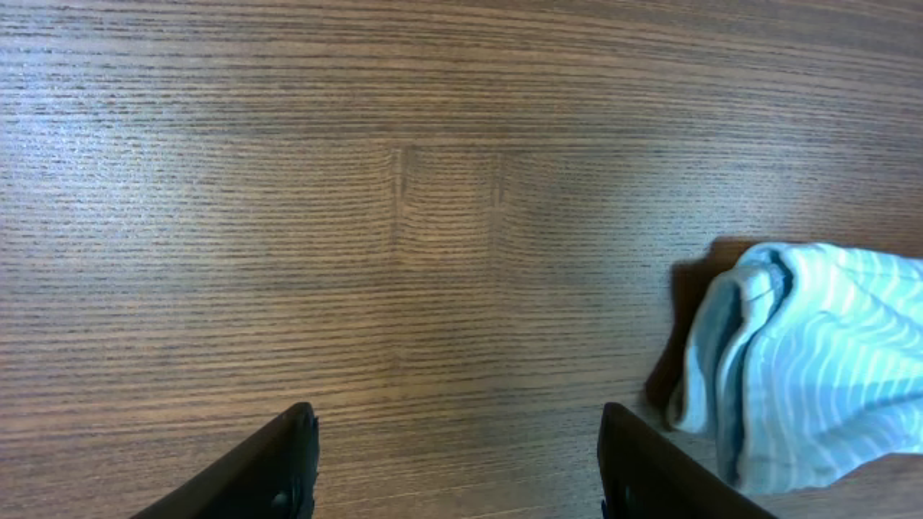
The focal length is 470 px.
1. How far off is the striped cloth at [799, 388] from the hand's fingertips, in centimetres?
18.4 cm
